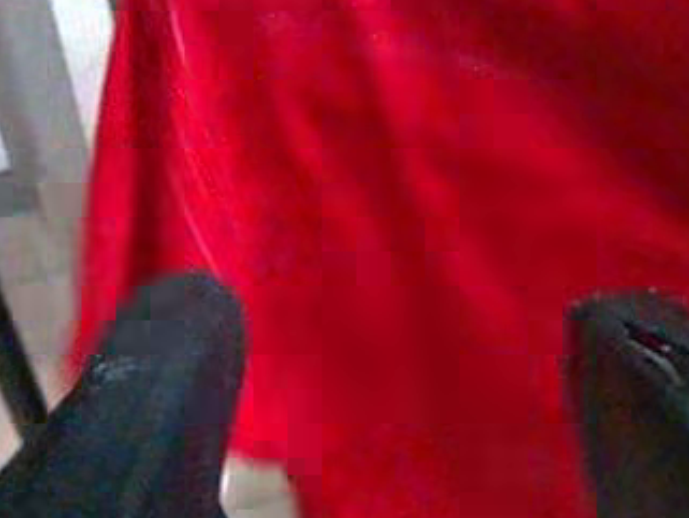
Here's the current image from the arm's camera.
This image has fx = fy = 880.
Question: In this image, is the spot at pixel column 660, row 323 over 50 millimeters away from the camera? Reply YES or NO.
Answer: YES.

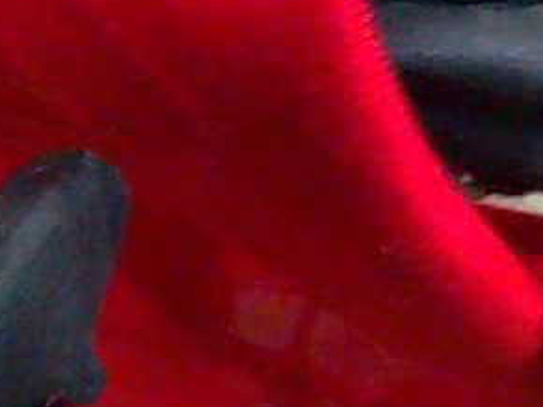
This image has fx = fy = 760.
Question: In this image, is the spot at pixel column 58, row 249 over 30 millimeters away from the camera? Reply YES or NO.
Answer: YES.

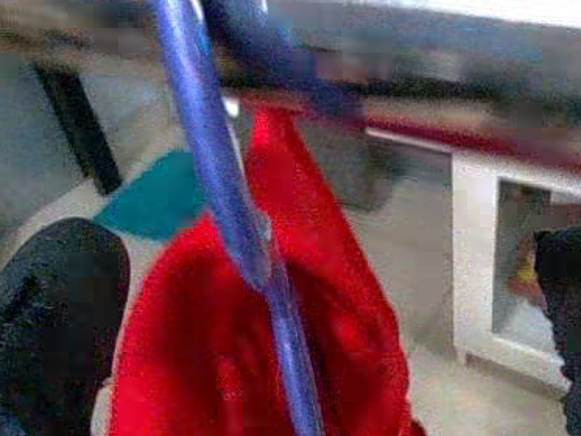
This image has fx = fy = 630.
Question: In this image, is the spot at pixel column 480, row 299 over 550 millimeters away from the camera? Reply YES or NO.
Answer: YES.

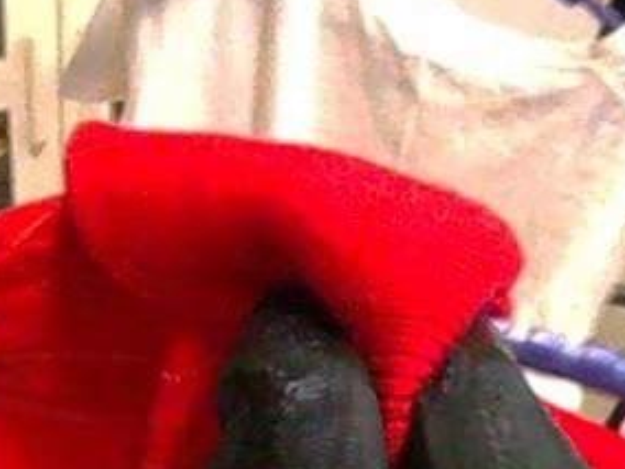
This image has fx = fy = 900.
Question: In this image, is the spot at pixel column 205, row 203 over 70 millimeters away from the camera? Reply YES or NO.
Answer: YES.

